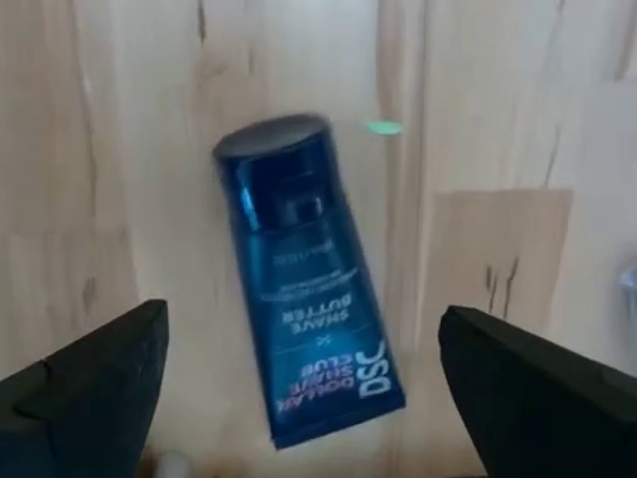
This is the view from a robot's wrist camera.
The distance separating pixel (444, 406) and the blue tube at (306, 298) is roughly 7.8 cm.
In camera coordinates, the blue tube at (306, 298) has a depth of 12.8 cm.
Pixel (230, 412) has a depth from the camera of 15.7 cm.
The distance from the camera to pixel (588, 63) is 14.4 cm.
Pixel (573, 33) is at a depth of 14.1 cm.
